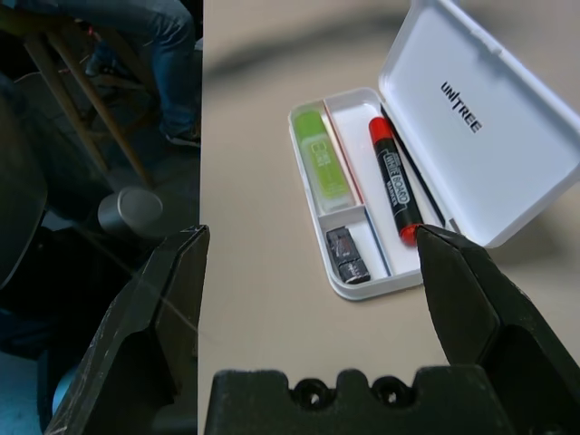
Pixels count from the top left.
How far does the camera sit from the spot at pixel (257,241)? 27.3cm
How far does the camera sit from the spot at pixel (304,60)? 40.6cm
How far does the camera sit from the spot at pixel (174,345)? 8.7cm
